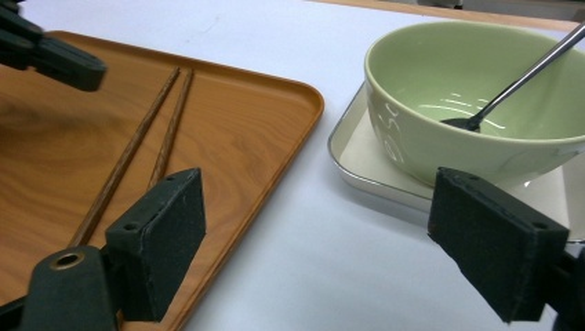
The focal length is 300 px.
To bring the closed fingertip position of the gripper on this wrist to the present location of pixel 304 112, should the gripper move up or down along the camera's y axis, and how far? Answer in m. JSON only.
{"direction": "up", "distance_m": 0.049}

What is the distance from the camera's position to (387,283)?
0.15m

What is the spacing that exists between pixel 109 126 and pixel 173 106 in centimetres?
5.2

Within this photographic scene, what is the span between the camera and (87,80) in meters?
0.22

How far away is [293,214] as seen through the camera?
18.1 cm

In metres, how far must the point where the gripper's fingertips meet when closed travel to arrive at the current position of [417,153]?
0.07

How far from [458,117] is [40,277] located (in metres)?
0.23

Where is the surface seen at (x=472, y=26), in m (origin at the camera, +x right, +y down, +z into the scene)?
(0.118, -0.091, 0.195)

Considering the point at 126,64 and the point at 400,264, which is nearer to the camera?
the point at 400,264

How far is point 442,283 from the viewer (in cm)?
14.8

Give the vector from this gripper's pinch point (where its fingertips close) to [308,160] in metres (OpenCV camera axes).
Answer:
(0.003, -0.010, 0.098)

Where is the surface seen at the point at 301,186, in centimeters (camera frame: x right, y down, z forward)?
(0.6, 1.4, 19.5)

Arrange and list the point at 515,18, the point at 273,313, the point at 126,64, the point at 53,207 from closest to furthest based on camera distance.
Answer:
the point at 273,313 < the point at 53,207 < the point at 126,64 < the point at 515,18

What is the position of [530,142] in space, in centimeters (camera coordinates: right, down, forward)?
(9.5, -0.9, 11.9)

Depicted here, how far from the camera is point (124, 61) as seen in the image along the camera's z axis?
1.054 ft

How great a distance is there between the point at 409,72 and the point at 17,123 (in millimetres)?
319

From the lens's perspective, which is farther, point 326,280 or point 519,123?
point 519,123

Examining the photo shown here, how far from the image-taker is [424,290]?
5.75 inches

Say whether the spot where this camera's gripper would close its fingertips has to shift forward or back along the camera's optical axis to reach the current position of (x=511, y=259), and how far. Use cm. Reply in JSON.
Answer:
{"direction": "back", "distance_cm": 4.7}

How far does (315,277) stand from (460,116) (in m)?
0.15

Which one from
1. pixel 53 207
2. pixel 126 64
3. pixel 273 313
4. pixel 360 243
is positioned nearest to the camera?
pixel 273 313

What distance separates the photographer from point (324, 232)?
171mm

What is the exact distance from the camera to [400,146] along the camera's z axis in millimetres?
160

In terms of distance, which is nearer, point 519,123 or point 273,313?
point 273,313

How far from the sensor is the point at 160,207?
73mm

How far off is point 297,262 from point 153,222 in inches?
4.12

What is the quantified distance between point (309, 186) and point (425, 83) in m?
0.11
